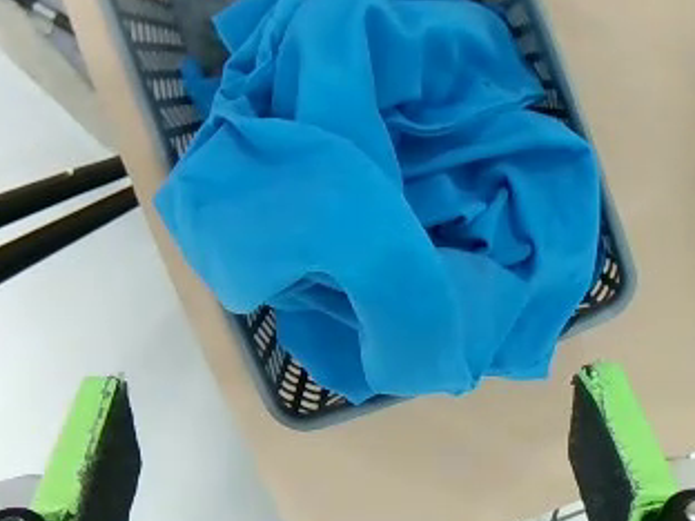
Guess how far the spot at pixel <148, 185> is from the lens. Approx. 55.6 centimeters.
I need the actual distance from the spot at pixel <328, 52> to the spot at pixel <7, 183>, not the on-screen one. Approx. 83.6 centimeters.
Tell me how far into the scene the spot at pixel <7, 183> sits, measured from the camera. Approx. 102.9 centimeters.
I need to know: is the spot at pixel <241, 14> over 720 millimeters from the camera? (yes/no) No.
